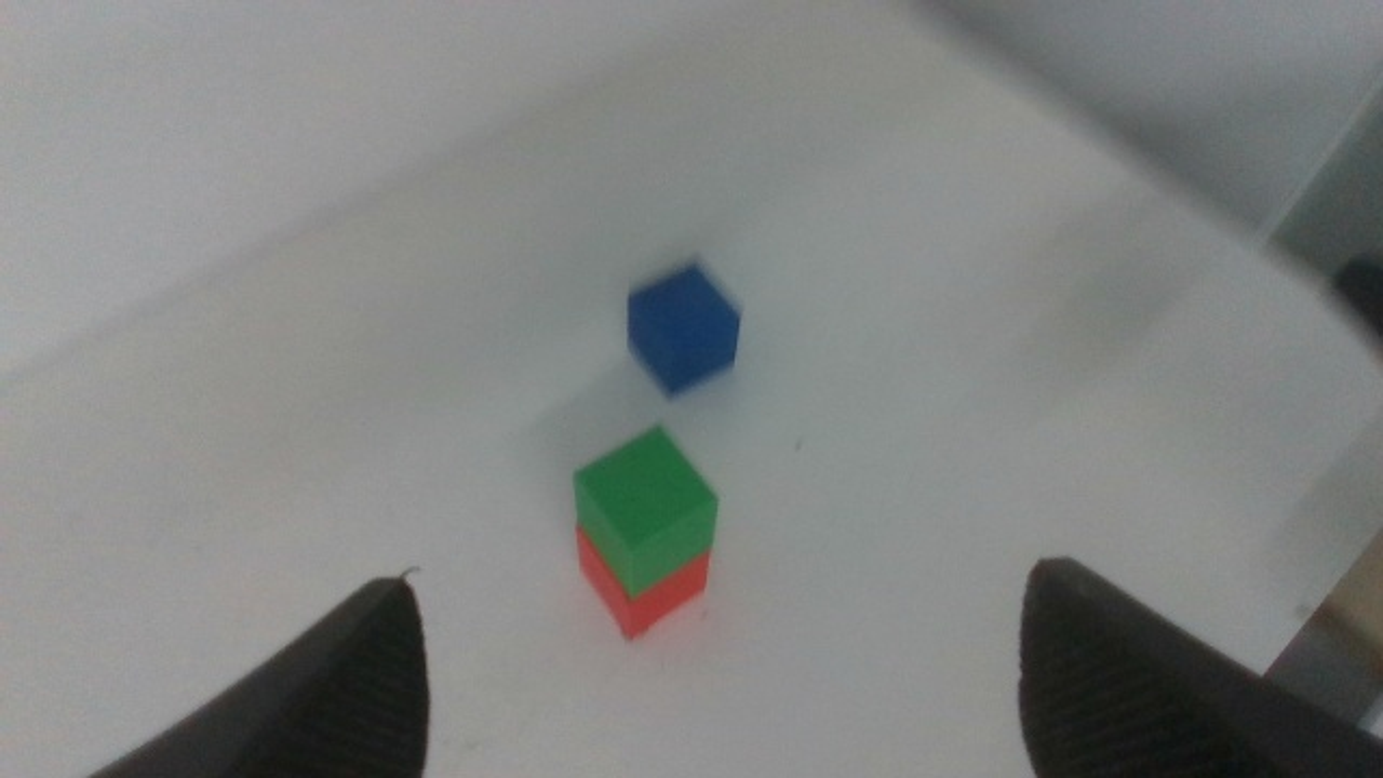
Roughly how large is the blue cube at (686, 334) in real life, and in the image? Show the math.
Physical span: about 6.6 cm
Opposite edges: (659, 280), (708, 376)
Span in the image = sqrt((708 - 659)^2 + (376 - 280)^2) = 108 px
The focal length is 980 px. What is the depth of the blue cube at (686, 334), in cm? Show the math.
Depth = focal length * physical span / span in the image = 980 * 6.6 / 108 = 59.9 cm
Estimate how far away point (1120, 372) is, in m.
0.61
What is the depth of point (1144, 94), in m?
0.87
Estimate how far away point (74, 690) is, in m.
0.50
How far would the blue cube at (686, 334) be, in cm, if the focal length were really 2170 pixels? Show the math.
Depth = focal length * physical span / span in the image = 2170 * 6.6 / 108 = 132.6 cm
